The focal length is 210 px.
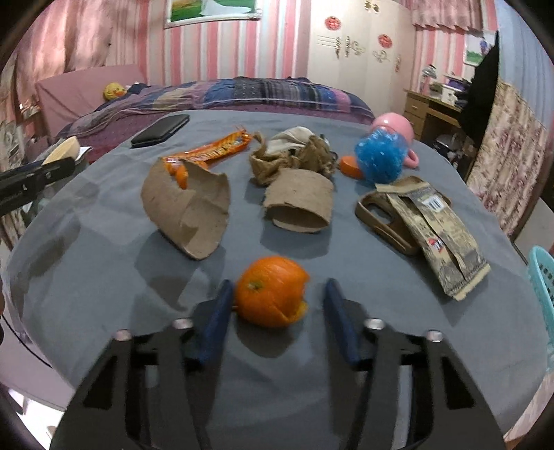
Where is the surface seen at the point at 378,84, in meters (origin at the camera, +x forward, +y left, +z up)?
(2.118, -1.329, 1.888)

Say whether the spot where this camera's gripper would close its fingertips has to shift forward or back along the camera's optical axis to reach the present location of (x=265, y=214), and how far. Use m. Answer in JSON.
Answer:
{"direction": "forward", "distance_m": 0.050}

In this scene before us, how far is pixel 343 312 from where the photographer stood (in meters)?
0.09

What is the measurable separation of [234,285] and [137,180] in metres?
0.20

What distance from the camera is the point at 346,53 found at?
1840mm

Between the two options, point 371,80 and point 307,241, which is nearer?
point 307,241

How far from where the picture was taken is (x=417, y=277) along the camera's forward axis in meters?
0.13

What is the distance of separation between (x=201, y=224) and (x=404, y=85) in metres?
3.35

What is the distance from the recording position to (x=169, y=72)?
211.8 cm

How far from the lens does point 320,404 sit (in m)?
0.07

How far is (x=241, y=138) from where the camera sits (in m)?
0.30

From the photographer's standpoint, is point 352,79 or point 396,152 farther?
point 352,79

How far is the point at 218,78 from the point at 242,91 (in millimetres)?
1978

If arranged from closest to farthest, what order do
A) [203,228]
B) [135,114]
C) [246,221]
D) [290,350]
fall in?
[290,350] → [203,228] → [246,221] → [135,114]

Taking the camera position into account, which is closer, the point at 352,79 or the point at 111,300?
the point at 111,300

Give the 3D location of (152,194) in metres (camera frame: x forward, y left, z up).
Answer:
(0.125, 0.085, 0.022)

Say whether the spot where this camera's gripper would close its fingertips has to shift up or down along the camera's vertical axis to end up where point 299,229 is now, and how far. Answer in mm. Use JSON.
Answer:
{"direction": "up", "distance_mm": 35}

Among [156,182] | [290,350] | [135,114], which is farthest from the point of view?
[135,114]

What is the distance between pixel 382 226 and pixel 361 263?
43mm

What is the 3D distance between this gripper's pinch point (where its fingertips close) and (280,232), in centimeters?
4.8

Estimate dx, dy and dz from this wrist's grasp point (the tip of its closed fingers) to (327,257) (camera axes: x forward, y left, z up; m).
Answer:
(0.019, -0.034, 0.015)

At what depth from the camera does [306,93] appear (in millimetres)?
1046

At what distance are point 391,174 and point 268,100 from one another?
103.6 centimetres

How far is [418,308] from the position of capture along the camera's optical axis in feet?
0.38

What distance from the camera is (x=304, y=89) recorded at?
1056mm

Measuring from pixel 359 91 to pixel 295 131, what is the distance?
2.69m

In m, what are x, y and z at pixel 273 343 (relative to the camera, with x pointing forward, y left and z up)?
(0.101, 0.002, -0.061)
